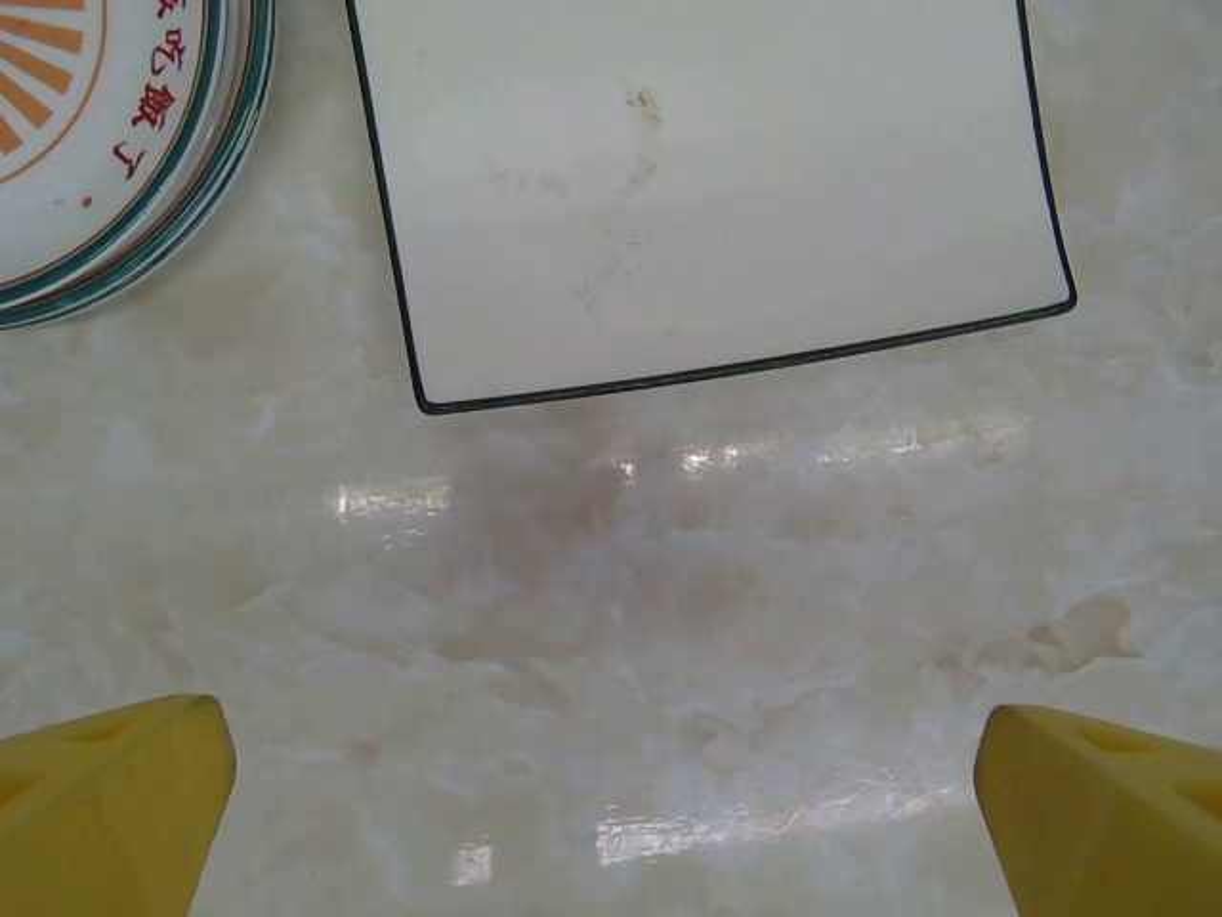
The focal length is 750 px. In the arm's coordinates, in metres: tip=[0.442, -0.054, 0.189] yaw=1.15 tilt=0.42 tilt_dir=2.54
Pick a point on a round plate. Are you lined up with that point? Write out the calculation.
Round plate: pixel (104, 77)
Where the gripper would land: (564, 541)
Offset right in the picture ≈ -0.136 m
Offset up in the picture ≈ 0.143 m
Picture right, in the arm's axes = (cos(yaw), sin(yaw)) = (cos(1.15), sin(1.15)) = (0.408, 0.913)
Picture up, in the arm's axes = (-sin(yaw), cos(yaw)) = (-0.913, 0.408)
Move = offset right * picture right + offset up * picture up = -0.136 * (0.408, 0.913) + 0.143 * (-0.913, 0.408) = (-0.186, -0.066) m
New position = tip + move = (0.442, -0.054) + (-0.186, -0.066) = (0.256, -0.120) m
Distance to move = sqrt((-0.186)^2 + (-0.066)^2) = 0.197 m
Lined up (within 0.02 m)? 0.197 >= 0.02, so no
